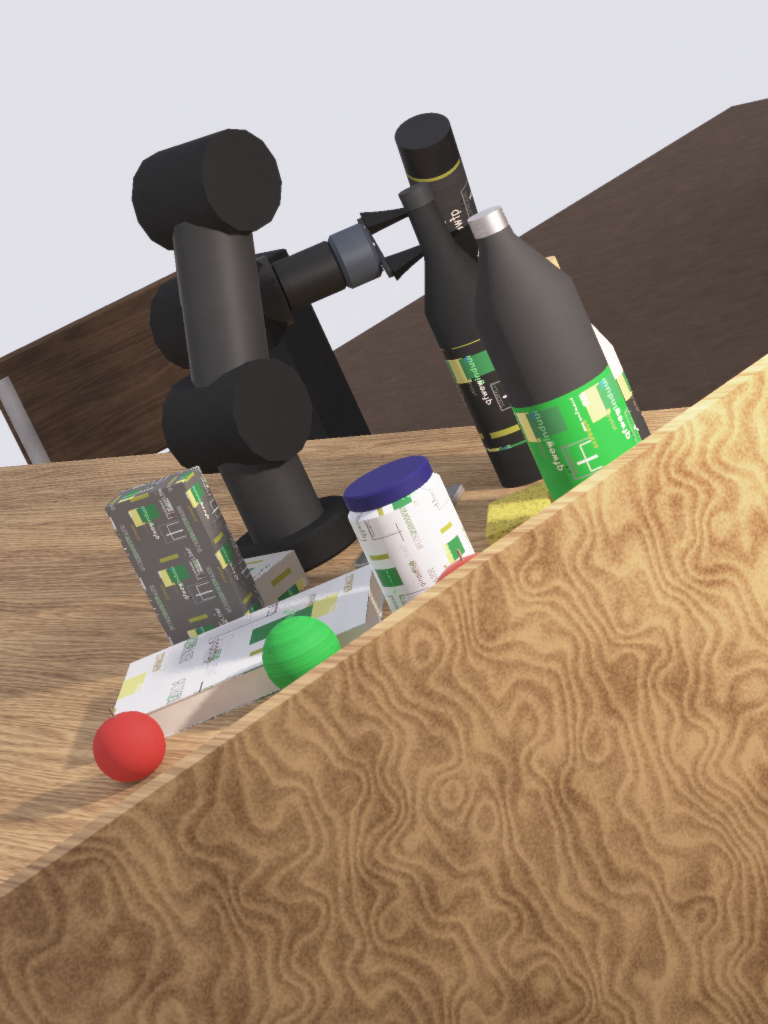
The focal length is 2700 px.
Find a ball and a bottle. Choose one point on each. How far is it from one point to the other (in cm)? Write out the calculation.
Ball: at (297, 648), depth ≈ 224.2 cm
Bottle: at (547, 358), depth ≈ 218.7 cm
Difference across the image ≈ 31.4 cm
Depth difference = 224.2 − 218.7 = 5.5 cm
Straight-line distance = √(difference across the image² + depth difference²) = √(31.4² + 5.5²) = 31.9 cm
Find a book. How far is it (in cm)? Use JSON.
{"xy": [235, 655], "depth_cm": 237.7}
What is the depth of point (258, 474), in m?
2.633
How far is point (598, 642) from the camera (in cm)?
178.3
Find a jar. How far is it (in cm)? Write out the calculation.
Position in the image: (405, 527)
Opposite edges: (363, 550), (453, 508)
Span in the image = √((453 − 363)² + (550 − 508)²) = 99 px
Real span ≈ 8.4 cm
Distance from the camera = focal length × real span / span in the image = 2700 × 8.4 / 99 = 229.1 cm
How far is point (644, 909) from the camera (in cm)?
179.9
